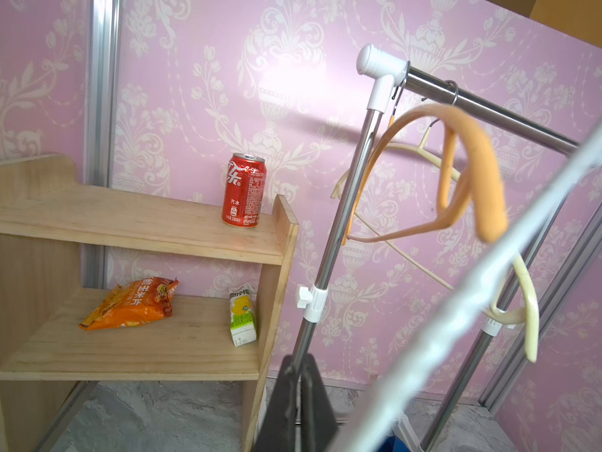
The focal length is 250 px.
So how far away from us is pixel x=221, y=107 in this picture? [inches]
It's 20.7 inches away.
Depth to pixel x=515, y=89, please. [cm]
It's roughly 56.5 centimetres from the lens.
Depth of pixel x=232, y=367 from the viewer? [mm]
448 millimetres.
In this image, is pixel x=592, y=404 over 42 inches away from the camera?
No
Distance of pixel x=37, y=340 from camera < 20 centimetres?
No
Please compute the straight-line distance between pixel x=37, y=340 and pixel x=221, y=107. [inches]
About 19.5 inches, straight-line.
